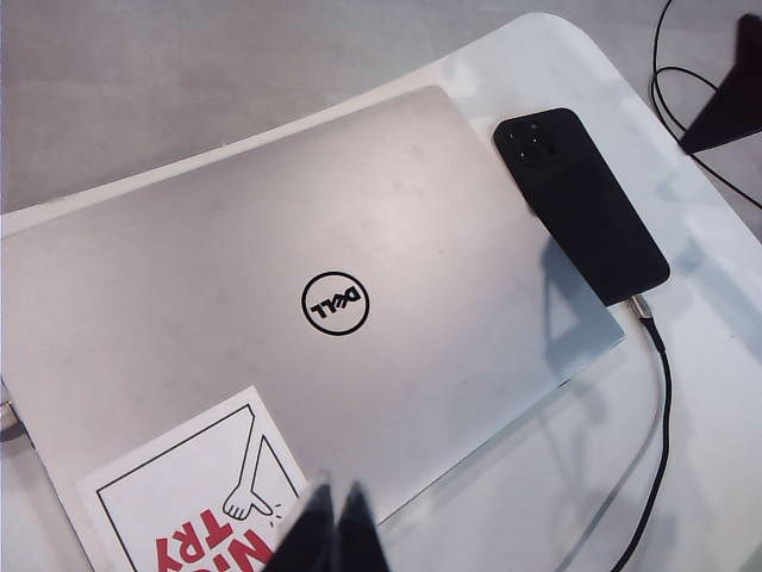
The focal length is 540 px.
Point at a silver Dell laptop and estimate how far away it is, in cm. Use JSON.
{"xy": [358, 268], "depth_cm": 32.9}
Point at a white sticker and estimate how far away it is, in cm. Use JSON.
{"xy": [199, 499], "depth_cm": 26.0}
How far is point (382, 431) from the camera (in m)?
0.295
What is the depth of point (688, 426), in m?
0.367
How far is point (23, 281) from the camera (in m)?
0.276
